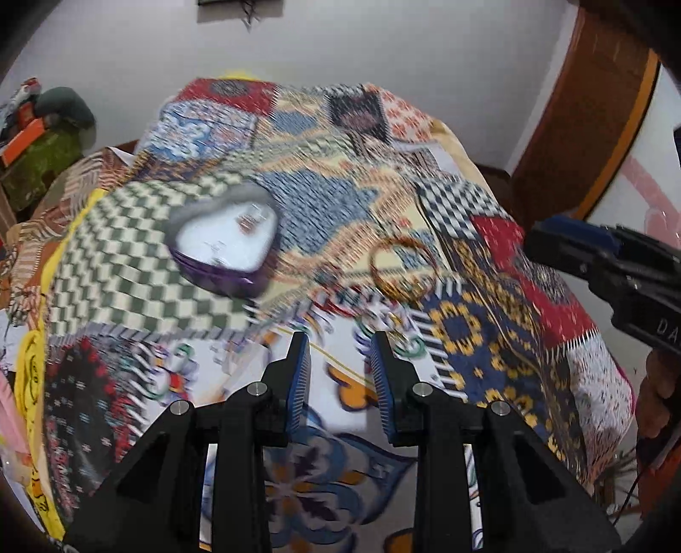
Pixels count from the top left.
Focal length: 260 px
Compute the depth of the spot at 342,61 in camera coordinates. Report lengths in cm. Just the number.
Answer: 101.6
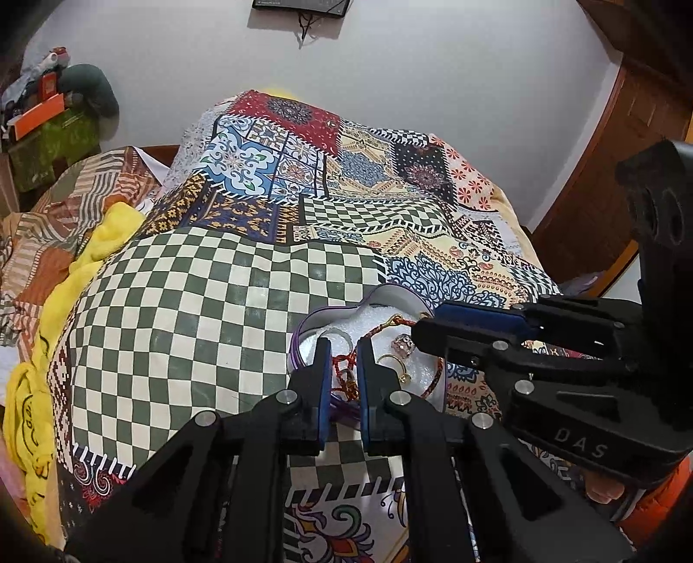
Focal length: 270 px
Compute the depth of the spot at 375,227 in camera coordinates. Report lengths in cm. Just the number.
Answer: 30.1
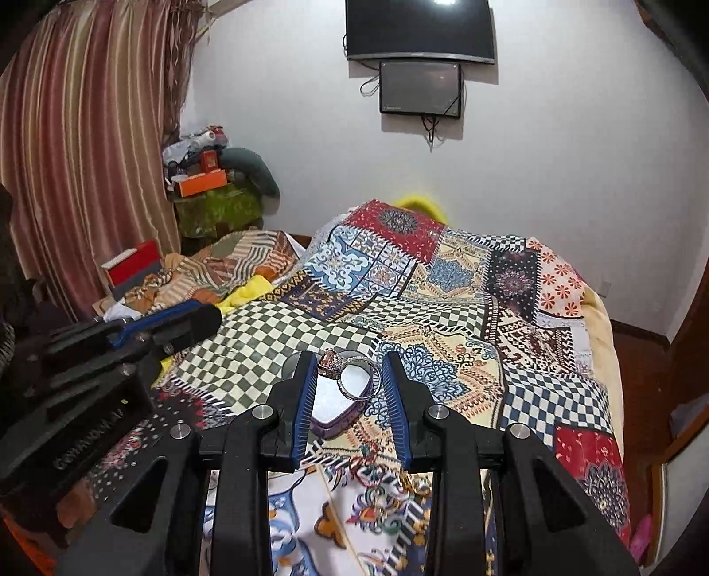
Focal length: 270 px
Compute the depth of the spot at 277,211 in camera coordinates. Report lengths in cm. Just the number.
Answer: 176.1
